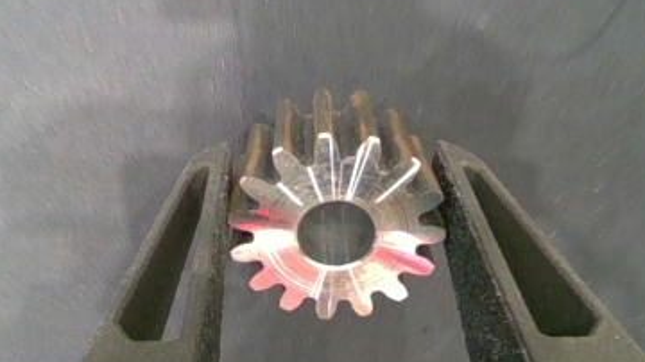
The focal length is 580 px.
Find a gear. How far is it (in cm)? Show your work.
Position in the image: (337, 232)
Edge pixels: (329, 93), (340, 299)
Size in pixels = √((340 − 329)² + (299 − 93)²) = 206 px
Physical size ≈ 4.2 cm
Depth = focal length × physical size / size in pixels = 580 × 4.2 / 206 = 11.8 cm
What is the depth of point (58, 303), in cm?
17.3
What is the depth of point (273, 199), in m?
0.11
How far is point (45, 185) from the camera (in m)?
0.16
